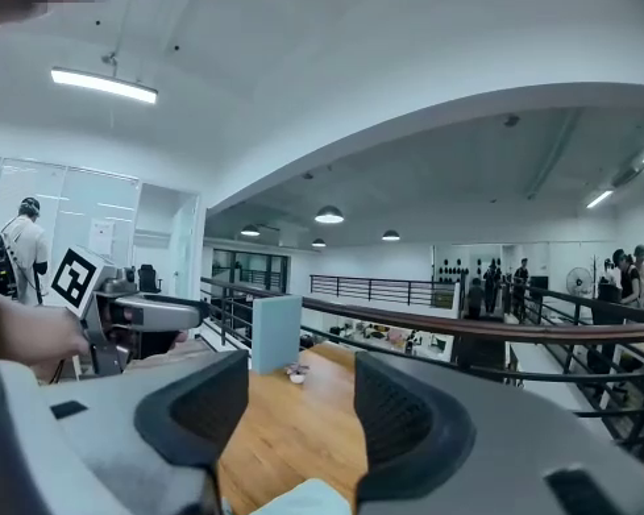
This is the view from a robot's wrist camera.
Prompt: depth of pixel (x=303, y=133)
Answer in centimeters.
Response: 156.3

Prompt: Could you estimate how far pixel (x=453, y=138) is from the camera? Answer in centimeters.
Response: 278.6

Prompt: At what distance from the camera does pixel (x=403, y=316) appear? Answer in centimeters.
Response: 103.6

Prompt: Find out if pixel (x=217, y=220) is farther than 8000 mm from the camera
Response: no

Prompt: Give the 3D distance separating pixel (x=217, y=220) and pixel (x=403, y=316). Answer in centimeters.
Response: 551.1

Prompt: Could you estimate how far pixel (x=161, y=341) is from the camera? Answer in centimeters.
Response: 21.2

